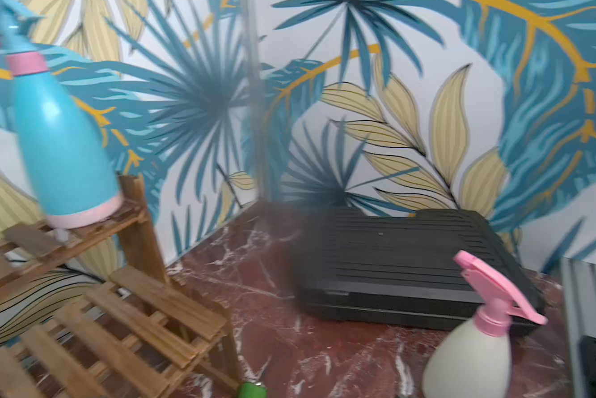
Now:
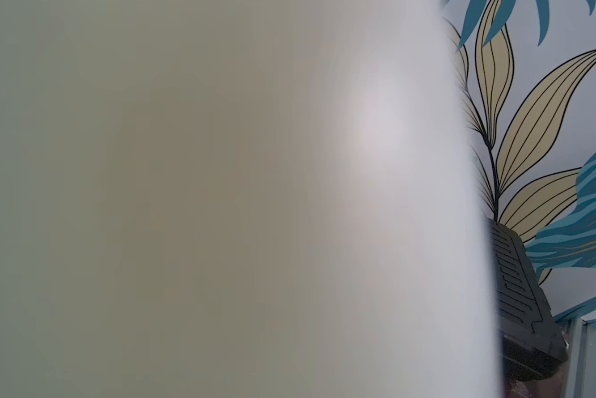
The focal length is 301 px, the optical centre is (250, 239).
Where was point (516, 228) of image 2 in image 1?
[475, 207]
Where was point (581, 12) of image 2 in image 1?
[438, 49]
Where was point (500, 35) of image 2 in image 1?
[391, 80]
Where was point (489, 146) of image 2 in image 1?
[424, 154]
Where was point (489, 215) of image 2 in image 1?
[450, 205]
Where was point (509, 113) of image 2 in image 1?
[425, 128]
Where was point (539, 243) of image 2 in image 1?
[498, 211]
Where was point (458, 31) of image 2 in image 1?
[361, 87]
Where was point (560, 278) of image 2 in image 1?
[530, 232]
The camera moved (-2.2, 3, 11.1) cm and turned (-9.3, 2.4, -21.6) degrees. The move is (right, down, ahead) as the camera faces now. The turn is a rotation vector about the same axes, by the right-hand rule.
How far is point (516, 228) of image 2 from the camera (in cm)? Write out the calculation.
In image 1: (475, 207)
Lens distortion: small
Without the rotation = (475, 207) rotated by (9.3, -2.4, 21.6) degrees = (463, 241)
Shift in x = 463 - 516 = -53 px
Pixels from centre = 463 - 250 = 213 px
Depth = (focal length × move right - pixels from centre × move ahead) / shift = (301 × (-2.2) - 213 × 11.1) / (-53) = (-662.2 - 2364.3) / (-53) = -3026.5 / (-53) = 57.1 cm
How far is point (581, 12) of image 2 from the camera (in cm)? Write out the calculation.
In image 1: (438, 49)
Lens distortion: small, but non-square pixels can throw off triangulation
Depth by eye ≈ 43.0 cm
